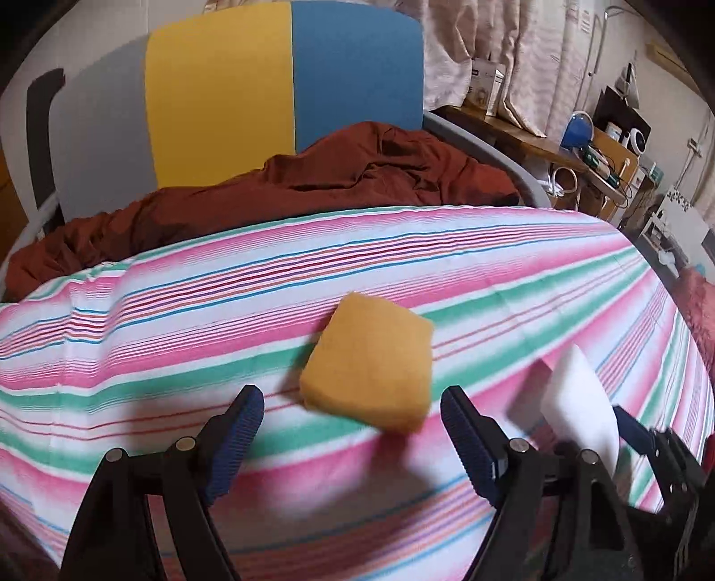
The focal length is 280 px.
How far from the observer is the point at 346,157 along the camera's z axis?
0.330m

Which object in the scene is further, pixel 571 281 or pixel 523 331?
pixel 571 281

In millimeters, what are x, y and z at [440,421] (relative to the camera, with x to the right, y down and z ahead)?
(49, 60, 137)

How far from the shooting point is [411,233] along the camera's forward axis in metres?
0.232

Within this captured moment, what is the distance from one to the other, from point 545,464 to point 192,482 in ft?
0.352

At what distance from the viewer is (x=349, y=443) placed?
0.417 ft

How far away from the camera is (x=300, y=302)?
0.177 meters

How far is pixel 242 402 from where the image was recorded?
98 millimetres

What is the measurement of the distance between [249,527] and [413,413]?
9.7 centimetres

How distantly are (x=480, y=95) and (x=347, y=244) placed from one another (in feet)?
3.322

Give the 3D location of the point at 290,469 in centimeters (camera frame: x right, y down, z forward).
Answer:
(-2.9, 7.6, 11.6)

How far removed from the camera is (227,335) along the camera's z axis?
0.157 meters

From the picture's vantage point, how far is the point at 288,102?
20.28 inches

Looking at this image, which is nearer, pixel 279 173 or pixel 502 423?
pixel 502 423

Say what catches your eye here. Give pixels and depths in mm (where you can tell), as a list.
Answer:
- striped cloth (178,313): 163 mm
- orange sponge (368,363): 121 mm
- white sponge (576,402): 113 mm
- rust-brown crumpled cloth (313,187)

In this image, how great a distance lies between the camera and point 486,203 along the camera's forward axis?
0.416m

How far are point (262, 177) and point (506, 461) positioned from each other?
39.8 cm

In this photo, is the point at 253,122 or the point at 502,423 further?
the point at 253,122
